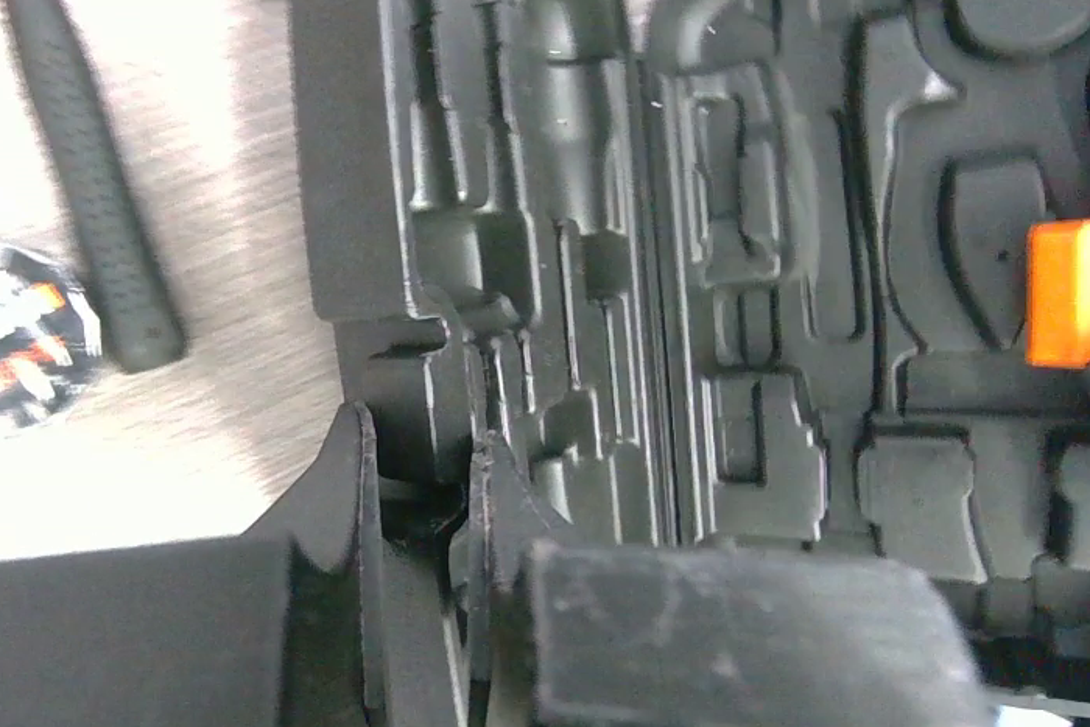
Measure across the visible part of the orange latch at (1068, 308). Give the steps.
True size ≈ 3.8 cm
Endpoints: (1068, 221), (1068, 368)
Size in the image = 368 - 221 = 147 px
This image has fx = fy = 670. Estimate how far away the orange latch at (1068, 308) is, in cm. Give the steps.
Depth = focal length * true size / size in the image = 670 * 3.8 / 147 = 17.3 cm
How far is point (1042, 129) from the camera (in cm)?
18.2
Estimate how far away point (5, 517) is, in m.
0.20
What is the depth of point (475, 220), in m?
0.16
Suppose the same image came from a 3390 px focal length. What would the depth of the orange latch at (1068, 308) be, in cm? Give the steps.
Depth = focal length * true size / size in the image = 3390 * 3.8 / 147 = 87.6 cm
